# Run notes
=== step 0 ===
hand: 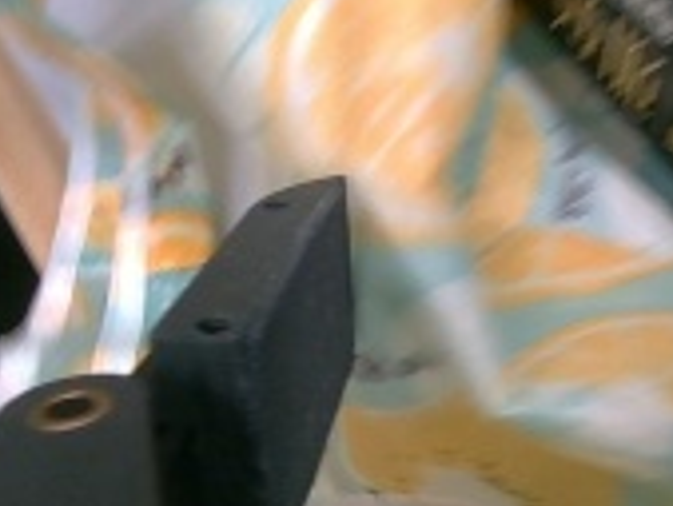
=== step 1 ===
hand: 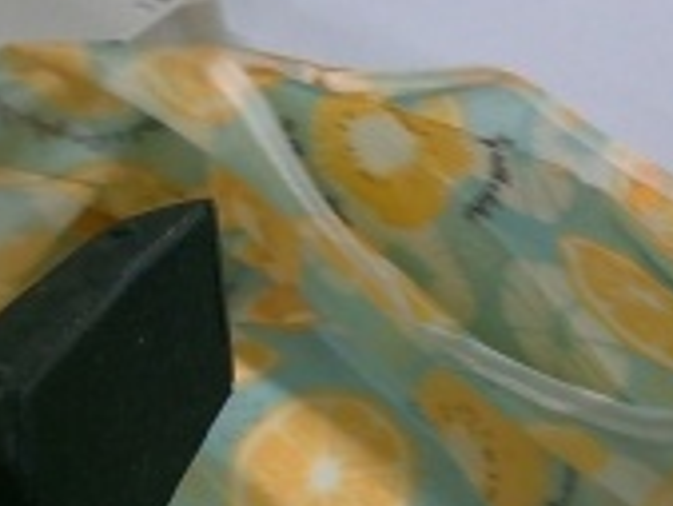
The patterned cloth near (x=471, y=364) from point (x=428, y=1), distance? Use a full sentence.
Measured point to point, the patterned cloth near (x=471, y=364) and point (x=428, y=1) are 23 centimeters apart.
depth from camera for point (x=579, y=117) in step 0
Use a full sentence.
The range from the camera to point (x=579, y=117) in step 0 is 19 centimeters.
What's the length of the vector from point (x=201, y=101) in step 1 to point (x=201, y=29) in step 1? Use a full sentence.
Point (x=201, y=101) in step 1 and point (x=201, y=29) in step 1 sit about 13 centimeters from each other.
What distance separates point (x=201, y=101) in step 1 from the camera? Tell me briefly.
The camera depth at point (x=201, y=101) in step 1 is 23 centimeters.
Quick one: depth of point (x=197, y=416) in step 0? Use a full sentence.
Point (x=197, y=416) in step 0 has a depth from the camera of 8 centimeters.
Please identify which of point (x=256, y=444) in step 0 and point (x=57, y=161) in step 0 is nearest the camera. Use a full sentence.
Of point (x=256, y=444) in step 0 and point (x=57, y=161) in step 0, the camera is closer to point (x=256, y=444) in step 0.
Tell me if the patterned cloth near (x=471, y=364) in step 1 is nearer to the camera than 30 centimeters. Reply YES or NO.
YES.
